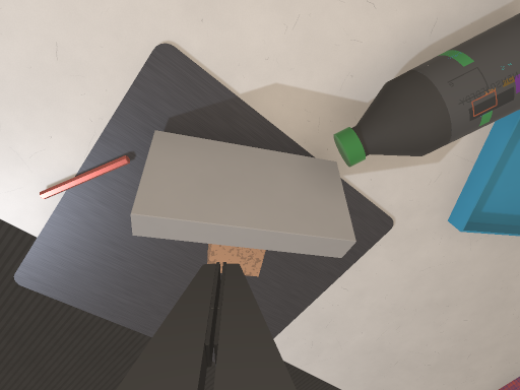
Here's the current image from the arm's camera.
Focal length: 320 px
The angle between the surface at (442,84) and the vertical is 46°.
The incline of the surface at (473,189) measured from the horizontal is 90°.
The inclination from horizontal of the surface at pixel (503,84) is 11°.
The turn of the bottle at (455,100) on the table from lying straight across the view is 27°.
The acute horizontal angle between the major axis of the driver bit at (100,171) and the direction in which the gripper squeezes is 22°.
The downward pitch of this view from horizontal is 62°.
